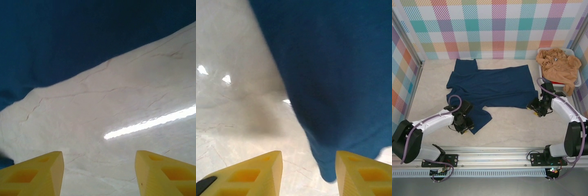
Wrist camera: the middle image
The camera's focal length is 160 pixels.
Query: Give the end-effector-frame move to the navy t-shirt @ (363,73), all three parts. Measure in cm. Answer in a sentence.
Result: I can touch the navy t-shirt @ (363,73) with my fingertips by moving 3.2 cm right, 4.5 cm up and 2.2 cm forward.
